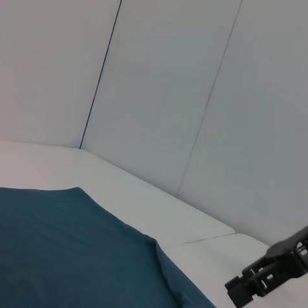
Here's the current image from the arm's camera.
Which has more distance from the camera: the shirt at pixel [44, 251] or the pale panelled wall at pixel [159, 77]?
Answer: pale panelled wall
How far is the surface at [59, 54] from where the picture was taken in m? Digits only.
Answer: 1.056
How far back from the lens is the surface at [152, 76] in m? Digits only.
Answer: 1.077
